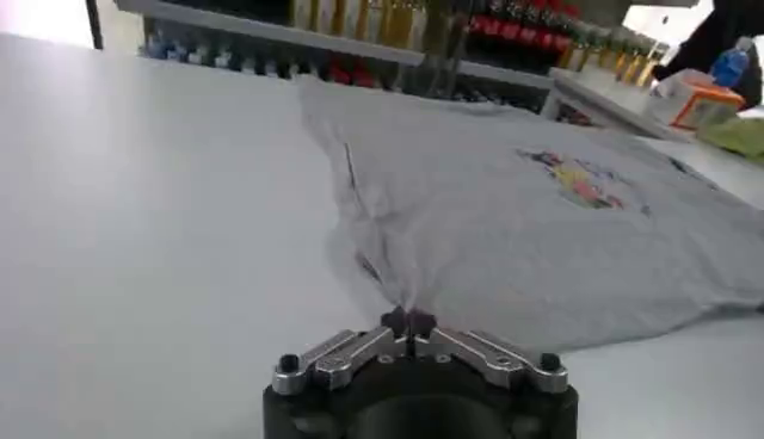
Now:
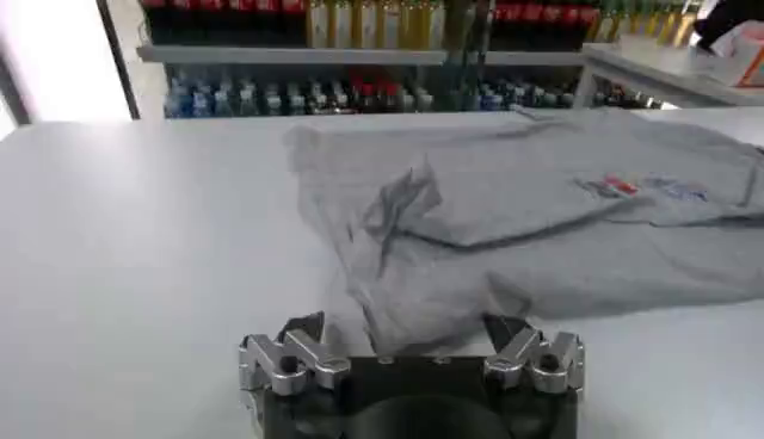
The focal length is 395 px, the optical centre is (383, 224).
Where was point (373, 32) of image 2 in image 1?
[354, 23]
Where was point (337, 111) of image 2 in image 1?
hidden
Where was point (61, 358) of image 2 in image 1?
out of view
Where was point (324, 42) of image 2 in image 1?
[306, 23]
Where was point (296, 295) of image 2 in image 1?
[181, 202]
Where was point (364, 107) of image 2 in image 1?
hidden
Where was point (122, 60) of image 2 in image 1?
[94, 2]
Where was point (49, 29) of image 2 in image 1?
out of view
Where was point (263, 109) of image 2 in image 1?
hidden
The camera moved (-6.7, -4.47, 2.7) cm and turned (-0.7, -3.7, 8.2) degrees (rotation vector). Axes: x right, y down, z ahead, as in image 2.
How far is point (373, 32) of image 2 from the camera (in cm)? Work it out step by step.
In image 1: (354, 23)
Lens distortion: small
Without the rotation = (354, 23) rotated by (0.7, 3.7, -8.2) degrees = (351, 22)
Parallax in x = 351 - 373 = -22 px
Pixels from centre = 351 - 383 = -32 px
Depth = (focal length * move right - pixels from centre * move ahead) / parallax = (395 * (-6.7) - (-32) * 2.7) / (-22) = (-2646.5 - (-86.4)) / (-22) = -2560.1 / (-22) = 116.4 cm
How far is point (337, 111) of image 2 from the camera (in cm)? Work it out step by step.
In image 1: hidden, so can't triangulate
Depth ≈ 124.9 cm
